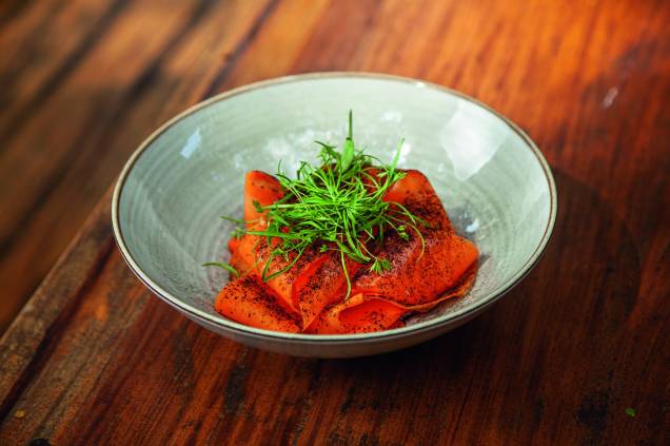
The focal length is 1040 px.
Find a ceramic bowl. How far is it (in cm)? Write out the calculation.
Location: (286, 133)
Edges: (115, 202), (551, 180)
Span in the image = √((551 - 115)² + (202 - 180)²) = 437 px
True span ≈ 23.1 cm
Depth = focal length × true span / span in the image = 1040 × 23.1 / 437 = 55.0 cm
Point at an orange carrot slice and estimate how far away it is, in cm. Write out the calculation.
Location: (255, 306)
Edges: (221, 290), (299, 327)
Span in the image = √((299 - 221)² + (327 - 290)²) = 86 px
True span ≈ 4.0 cm
Depth = focal length × true span / span in the image = 1040 × 4.0 / 86 = 48.4 cm
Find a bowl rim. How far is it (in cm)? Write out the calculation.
Location: (330, 337)
Edges: (112, 217), (554, 220)
Span in the image = √((554 - 112)² + (220 - 217)²) = 442 px
True span ≈ 18.7 cm
Depth = focal length × true span / span in the image = 1040 × 18.7 / 442 = 44.0 cm
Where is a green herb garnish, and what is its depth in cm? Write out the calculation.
Location: (337, 209)
Edges: (238, 232), (402, 175)
Span in the image = √((402 - 238)² + (232 - 175)²) = 174 px
True span ≈ 8.4 cm
Depth = focal length × true span / span in the image = 1040 × 8.4 / 174 = 50.2 cm
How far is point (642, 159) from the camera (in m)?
0.60
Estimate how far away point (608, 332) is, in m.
0.50
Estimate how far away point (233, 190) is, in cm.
57.4
